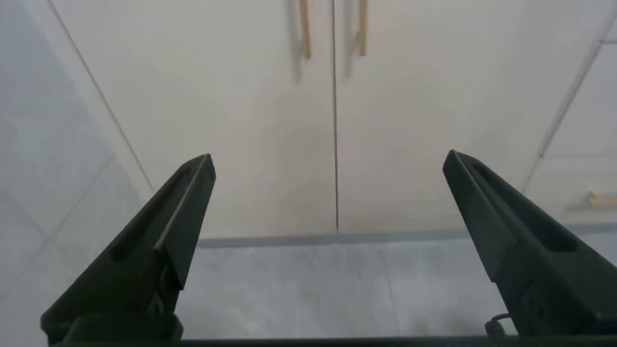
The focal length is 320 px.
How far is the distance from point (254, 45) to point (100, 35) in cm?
22.4

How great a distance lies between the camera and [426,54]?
1.556ft

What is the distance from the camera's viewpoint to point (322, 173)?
63.1 cm

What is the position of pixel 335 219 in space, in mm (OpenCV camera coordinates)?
(66, 93, 722)

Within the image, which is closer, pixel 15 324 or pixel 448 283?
pixel 15 324

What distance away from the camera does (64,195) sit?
475 millimetres

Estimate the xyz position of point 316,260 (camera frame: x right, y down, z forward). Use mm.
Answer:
(24, 214, 813)

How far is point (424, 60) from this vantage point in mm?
481

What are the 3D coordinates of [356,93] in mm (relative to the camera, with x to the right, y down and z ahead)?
(81, -144, 516)

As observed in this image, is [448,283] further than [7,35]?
Yes

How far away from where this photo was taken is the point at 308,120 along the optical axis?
549 mm

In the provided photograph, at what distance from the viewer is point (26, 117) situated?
0.420m

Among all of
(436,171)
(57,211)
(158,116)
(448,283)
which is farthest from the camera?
(448,283)

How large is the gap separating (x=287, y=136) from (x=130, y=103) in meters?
0.273

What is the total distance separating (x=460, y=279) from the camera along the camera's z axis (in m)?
0.761

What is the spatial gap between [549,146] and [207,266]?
82.1cm

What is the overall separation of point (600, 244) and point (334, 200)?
0.792 m

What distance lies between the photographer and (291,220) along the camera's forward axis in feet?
2.364

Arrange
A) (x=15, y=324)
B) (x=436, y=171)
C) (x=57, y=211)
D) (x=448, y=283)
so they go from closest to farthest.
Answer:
(x=15, y=324)
(x=57, y=211)
(x=436, y=171)
(x=448, y=283)

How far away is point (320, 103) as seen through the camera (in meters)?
0.528

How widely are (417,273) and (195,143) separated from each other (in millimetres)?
606

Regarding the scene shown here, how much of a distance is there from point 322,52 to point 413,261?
581 millimetres

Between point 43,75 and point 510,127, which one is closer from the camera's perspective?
point 43,75
